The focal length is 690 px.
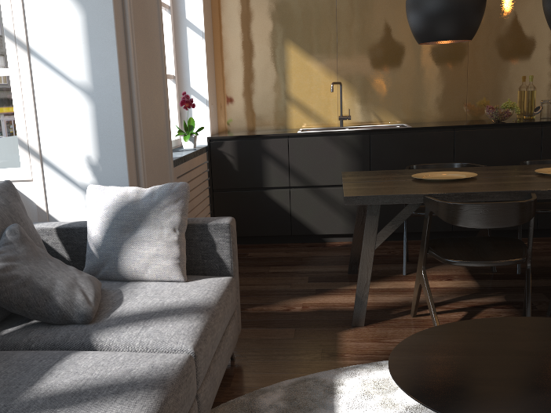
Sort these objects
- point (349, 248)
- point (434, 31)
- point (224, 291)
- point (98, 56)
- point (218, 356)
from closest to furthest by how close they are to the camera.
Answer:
1. point (218, 356)
2. point (224, 291)
3. point (98, 56)
4. point (434, 31)
5. point (349, 248)

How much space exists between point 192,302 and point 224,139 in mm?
3081

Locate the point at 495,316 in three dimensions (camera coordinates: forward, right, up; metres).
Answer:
(3.67, 1.15, -0.58)

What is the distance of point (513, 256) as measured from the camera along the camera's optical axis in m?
3.32

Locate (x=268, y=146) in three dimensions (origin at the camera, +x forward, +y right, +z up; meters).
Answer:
(5.55, -0.06, 0.47)

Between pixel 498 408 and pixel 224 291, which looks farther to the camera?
pixel 224 291

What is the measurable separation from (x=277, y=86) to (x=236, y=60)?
420 millimetres

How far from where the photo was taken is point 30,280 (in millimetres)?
2396

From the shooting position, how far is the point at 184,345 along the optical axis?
222 cm

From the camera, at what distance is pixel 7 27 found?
11.2ft

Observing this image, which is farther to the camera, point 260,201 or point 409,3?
point 260,201

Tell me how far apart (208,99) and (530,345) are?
13.8 ft

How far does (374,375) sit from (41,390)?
154 centimetres

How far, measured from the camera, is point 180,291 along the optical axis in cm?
278

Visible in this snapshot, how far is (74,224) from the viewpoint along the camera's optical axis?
10.4ft

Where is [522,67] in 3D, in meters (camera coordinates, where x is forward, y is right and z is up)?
(5.99, 2.03, 1.14)

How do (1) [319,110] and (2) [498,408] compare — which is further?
(1) [319,110]

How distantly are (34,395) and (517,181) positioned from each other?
9.20 ft

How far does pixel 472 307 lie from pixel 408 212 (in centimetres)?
72

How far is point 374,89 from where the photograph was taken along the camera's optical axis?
20.0 ft

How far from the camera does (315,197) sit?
18.3 ft

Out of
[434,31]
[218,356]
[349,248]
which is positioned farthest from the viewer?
[349,248]

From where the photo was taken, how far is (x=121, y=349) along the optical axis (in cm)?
222
